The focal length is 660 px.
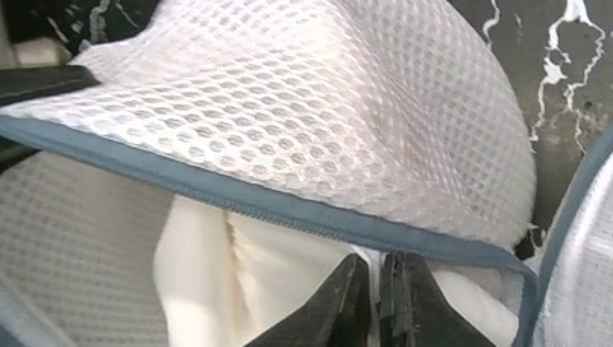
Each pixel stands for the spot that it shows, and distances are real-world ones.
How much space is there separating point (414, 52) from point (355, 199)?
6.8cm

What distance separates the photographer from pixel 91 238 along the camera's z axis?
0.211 m

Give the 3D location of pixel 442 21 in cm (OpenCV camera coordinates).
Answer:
(4.3, -4.8, 20.4)

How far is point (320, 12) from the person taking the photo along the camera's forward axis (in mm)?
173

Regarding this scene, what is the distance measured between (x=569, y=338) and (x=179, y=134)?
0.500 feet

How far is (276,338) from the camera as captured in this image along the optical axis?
0.094m

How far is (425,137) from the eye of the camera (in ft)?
0.583

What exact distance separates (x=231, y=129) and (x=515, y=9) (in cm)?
18.5

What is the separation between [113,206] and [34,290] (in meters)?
0.034

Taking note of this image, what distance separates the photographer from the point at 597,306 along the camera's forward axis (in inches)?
8.57

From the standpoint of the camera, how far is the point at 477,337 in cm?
9.1

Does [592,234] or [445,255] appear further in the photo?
[592,234]

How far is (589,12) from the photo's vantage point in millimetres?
272

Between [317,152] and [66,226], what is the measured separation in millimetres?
93

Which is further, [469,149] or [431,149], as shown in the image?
[469,149]

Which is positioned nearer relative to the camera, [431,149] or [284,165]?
[284,165]

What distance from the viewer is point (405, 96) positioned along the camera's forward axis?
18.2 cm

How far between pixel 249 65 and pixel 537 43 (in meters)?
0.169

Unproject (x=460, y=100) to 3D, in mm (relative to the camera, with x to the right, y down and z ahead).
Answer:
(48, -23, 202)

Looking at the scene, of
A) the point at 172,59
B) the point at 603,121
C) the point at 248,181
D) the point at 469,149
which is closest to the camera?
the point at 248,181

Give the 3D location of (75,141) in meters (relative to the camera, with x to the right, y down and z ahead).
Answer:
(-0.047, -0.007, 0.147)

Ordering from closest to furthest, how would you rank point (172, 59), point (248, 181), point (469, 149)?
point (248, 181)
point (172, 59)
point (469, 149)

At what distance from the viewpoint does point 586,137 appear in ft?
0.882
